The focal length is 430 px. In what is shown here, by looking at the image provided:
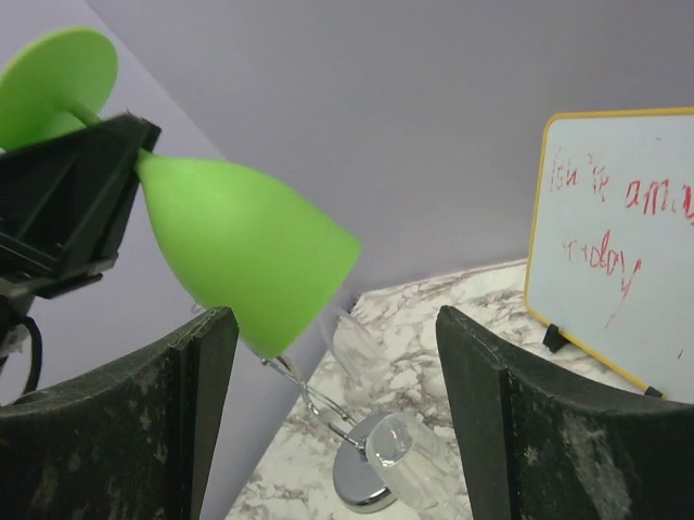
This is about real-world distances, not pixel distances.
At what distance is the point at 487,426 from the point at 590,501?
0.118 ft

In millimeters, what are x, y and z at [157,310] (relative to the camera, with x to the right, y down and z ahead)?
(-356, 87, 783)

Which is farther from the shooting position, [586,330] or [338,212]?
[338,212]

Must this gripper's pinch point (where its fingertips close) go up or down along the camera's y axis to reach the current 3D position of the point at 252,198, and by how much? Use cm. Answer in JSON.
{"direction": "up", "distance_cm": 4.9}

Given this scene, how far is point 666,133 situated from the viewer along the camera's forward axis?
0.396 metres

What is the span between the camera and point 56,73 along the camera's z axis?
0.629 feet

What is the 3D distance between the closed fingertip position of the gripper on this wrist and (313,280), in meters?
0.049

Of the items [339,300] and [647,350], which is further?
[339,300]

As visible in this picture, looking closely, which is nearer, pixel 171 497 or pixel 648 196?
pixel 171 497

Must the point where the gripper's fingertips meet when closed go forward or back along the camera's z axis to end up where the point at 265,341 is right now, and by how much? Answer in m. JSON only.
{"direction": "forward", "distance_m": 0.051}

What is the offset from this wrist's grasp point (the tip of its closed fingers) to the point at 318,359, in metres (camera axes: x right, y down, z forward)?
(-0.069, 0.205, 0.846)

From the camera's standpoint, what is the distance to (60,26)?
2.537 ft

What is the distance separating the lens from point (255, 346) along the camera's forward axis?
0.204 m

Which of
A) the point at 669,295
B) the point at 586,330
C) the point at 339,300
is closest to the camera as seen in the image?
the point at 669,295

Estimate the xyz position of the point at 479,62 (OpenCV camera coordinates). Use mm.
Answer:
(174, -270, 566)

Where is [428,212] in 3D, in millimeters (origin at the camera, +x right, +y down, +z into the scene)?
(147, -95, 800)

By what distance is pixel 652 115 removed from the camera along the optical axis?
40.9cm

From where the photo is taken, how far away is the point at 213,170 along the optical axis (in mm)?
206

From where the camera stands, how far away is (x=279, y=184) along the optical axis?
0.701ft

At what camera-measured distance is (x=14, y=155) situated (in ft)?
0.646

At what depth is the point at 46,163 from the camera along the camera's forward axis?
201 millimetres

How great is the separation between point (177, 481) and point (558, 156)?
572 millimetres

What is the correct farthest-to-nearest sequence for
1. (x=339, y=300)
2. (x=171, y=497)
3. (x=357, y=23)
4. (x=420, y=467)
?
1. (x=339, y=300)
2. (x=357, y=23)
3. (x=420, y=467)
4. (x=171, y=497)

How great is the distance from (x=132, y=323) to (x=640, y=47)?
0.845 meters

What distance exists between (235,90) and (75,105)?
2.122 ft

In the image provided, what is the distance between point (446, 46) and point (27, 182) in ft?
1.742

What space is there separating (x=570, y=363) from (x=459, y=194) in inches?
12.95
